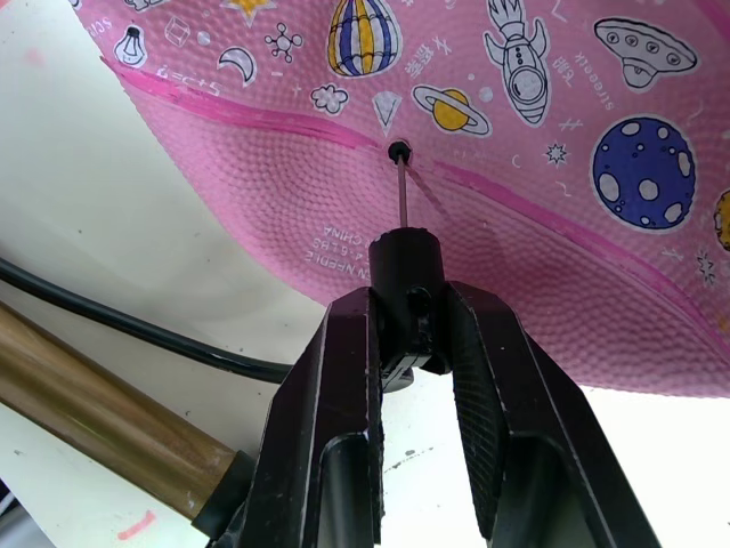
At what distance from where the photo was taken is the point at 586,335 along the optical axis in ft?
0.316

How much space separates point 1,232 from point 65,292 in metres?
0.040

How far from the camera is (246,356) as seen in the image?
181 mm

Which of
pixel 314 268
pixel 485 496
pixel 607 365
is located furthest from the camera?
pixel 314 268

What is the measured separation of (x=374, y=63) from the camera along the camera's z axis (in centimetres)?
11.1

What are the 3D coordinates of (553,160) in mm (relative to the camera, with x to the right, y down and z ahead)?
(42, -25, 99)

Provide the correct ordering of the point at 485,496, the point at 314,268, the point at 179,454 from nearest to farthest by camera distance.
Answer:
the point at 485,496, the point at 314,268, the point at 179,454

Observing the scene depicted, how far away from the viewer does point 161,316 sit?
18.8 cm

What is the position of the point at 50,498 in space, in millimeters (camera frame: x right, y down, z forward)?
(-143, 104, 199)

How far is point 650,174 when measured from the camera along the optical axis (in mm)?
87

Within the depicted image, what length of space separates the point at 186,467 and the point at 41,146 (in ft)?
0.464

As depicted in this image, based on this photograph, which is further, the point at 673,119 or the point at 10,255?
the point at 10,255

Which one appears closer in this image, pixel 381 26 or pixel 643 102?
pixel 643 102

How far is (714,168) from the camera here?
80 millimetres

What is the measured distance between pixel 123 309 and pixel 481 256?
0.154 meters

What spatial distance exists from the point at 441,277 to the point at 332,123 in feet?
0.167

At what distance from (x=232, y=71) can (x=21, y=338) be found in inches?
5.15

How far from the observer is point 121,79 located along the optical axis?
0.349 feet

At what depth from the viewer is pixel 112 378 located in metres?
0.170

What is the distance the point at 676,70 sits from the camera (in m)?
0.080

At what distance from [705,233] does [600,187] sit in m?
0.021

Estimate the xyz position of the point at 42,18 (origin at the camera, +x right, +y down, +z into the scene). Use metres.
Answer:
(-0.126, -0.099, 0.172)
